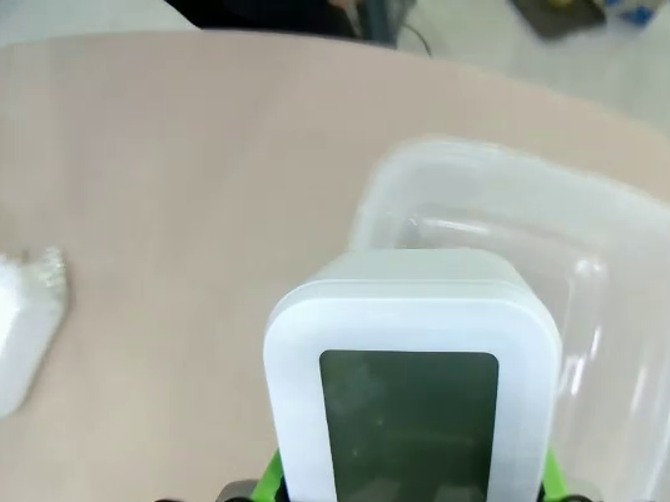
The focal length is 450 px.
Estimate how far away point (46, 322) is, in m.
0.32
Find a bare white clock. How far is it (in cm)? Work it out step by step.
Position in the image: (410, 414)
Opposite edges: (274, 423), (550, 423)
Size in pixels = 550 - 274 = 276 px
Real size: about 6.1 cm
Depth = focal length * real size / size in pixels = 450 * 6.1 / 276 = 9.9 cm
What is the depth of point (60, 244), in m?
0.34
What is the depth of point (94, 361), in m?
0.34
